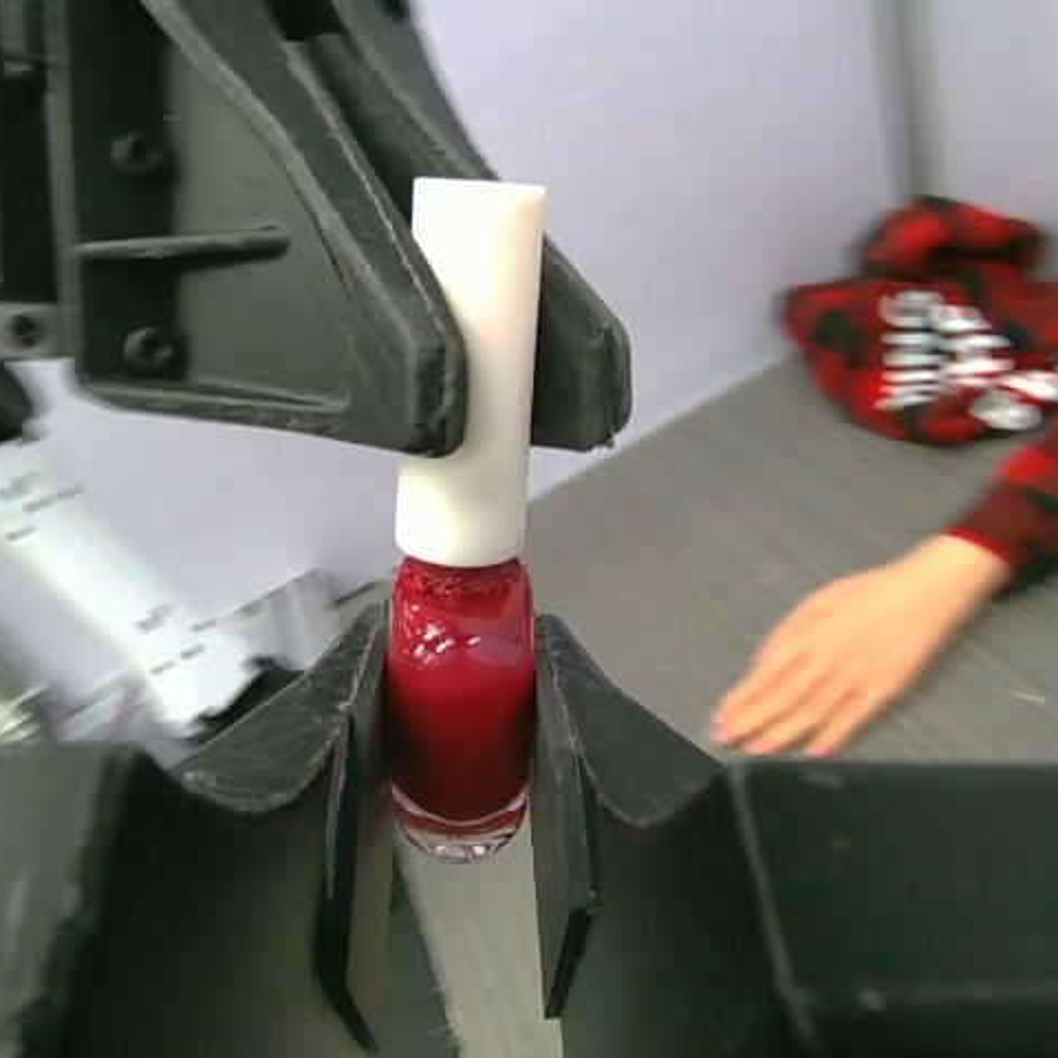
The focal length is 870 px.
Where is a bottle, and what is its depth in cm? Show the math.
Location: (463, 596)
Edge pixels: (398, 519), (523, 521)
Apparent size = sqrt((523 - 398)**2 + (521 - 519)**2) = 125 px
True size ~ 1.6 cm
Depth = focal length * true size / apparent size = 870 * 1.6 / 125 = 11.1 cm
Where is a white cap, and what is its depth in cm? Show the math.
Location: (477, 230)
Edge pixels: (459, 567), (480, 182)
Apparent size = sqrt((480 - 459)**2 + (567 - 182)**2) = 386 px
True size ~ 4.4 cm
Depth = focal length * true size / apparent size = 870 * 4.4 / 386 = 9.9 cm
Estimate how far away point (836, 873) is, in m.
0.03
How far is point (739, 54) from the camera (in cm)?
75.9
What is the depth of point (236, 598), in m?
0.88
